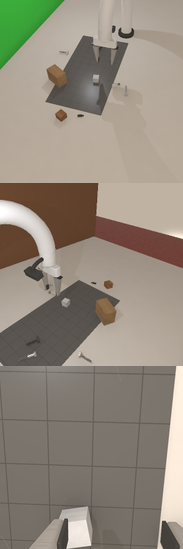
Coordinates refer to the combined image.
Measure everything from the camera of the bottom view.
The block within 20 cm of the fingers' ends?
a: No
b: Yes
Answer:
b
